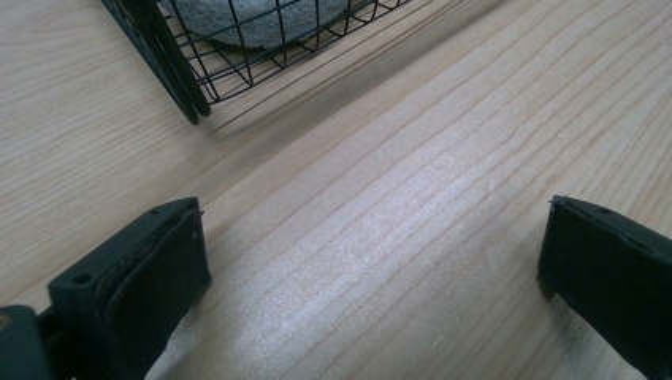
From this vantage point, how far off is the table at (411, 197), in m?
0.108 m
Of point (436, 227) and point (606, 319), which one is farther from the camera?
Point (436, 227)
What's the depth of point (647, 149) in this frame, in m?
0.114 m
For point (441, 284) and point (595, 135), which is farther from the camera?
Point (595, 135)
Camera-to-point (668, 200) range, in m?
0.106 m
